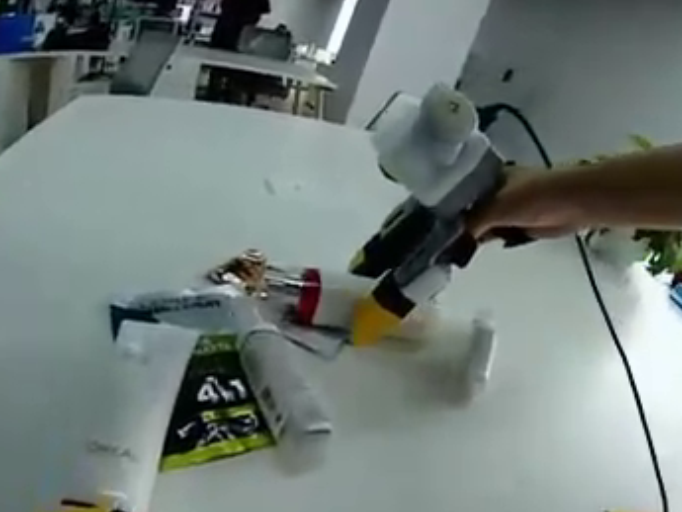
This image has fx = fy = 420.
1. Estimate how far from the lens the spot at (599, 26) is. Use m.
Roughly 2.384 meters.
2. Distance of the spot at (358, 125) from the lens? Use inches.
The spot at (358, 125) sits about 117.2 inches away.
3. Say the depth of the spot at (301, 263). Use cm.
43.2 centimeters from the camera.
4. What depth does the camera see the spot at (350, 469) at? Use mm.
Somewhere near 234 millimeters.
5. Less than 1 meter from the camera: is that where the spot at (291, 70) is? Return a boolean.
false
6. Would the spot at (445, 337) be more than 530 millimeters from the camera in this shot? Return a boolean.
false
